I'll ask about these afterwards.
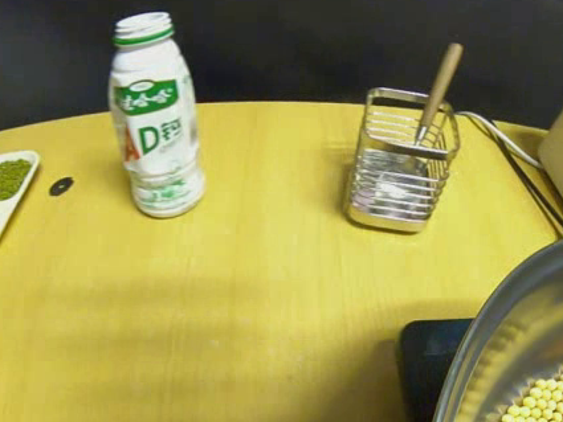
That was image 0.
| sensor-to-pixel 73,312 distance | 30 cm |
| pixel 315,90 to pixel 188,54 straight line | 20 cm |
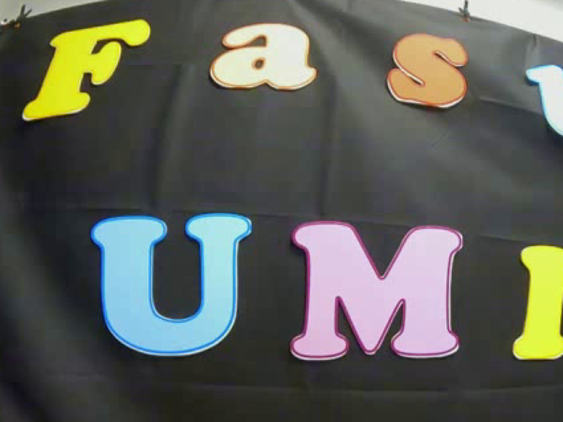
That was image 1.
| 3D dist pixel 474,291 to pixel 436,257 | 13 cm |
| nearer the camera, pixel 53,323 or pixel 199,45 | pixel 53,323 |
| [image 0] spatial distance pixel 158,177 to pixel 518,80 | 58 cm |
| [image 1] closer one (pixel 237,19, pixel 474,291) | pixel 474,291 |
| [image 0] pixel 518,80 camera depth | 60 cm |
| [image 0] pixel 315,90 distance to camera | 63 cm |
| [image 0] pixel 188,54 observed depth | 56 cm |
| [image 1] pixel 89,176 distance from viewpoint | 92 cm |
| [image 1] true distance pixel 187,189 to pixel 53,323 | 44 cm |
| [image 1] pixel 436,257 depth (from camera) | 87 cm |
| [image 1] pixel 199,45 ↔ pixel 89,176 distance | 45 cm |
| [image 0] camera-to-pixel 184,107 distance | 32 cm |
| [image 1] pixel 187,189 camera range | 91 cm |
